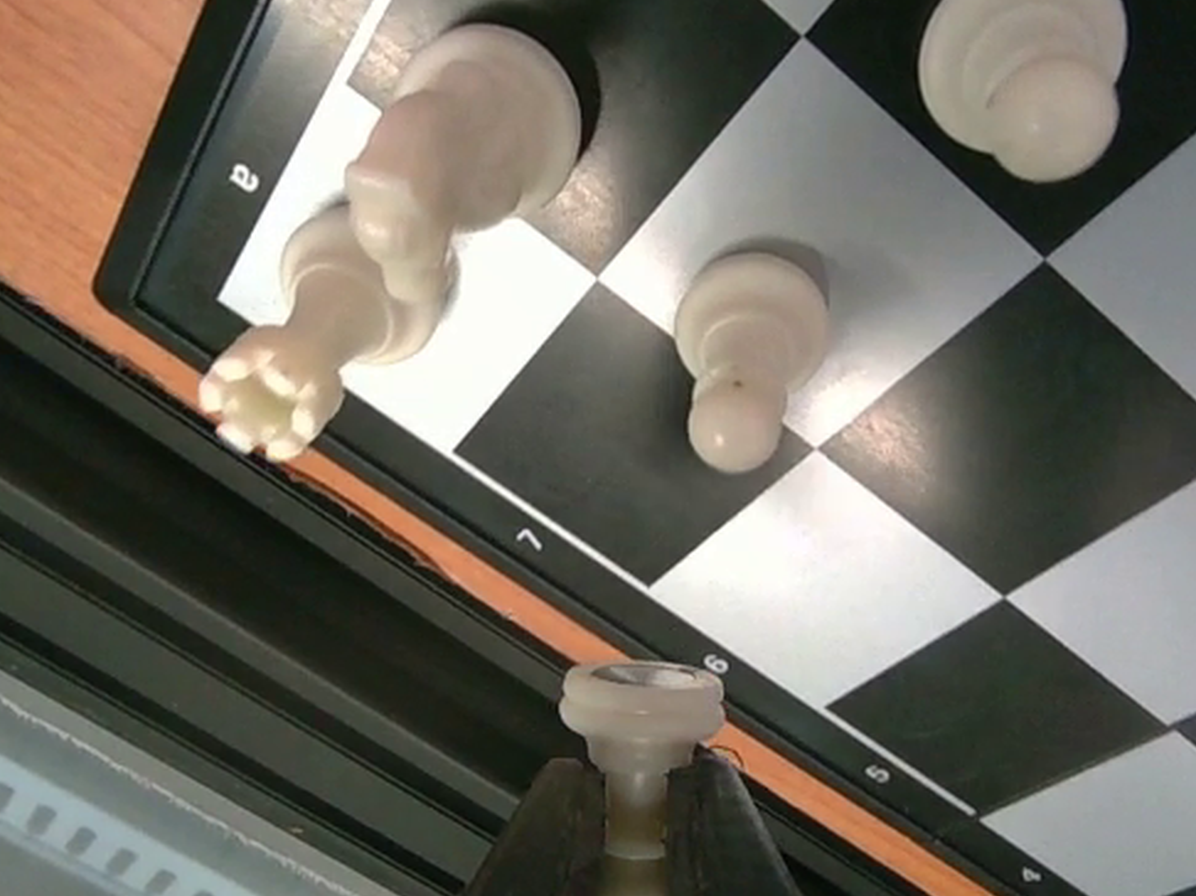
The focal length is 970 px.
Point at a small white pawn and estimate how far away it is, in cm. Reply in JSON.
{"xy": [754, 326], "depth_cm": 9.2}
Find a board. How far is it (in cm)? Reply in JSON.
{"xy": [1064, 572], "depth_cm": 11.4}
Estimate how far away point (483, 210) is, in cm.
8.2
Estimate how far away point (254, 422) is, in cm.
8.8
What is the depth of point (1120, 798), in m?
0.14
